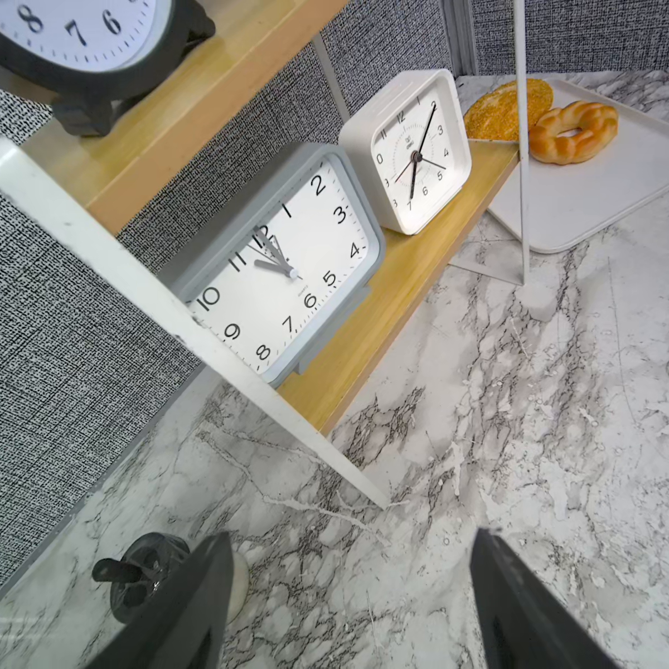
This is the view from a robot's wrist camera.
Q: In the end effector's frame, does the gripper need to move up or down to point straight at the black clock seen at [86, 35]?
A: up
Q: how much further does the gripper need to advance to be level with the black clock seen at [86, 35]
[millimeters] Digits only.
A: 128
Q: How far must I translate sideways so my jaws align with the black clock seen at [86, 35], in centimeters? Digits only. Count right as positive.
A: -10.6
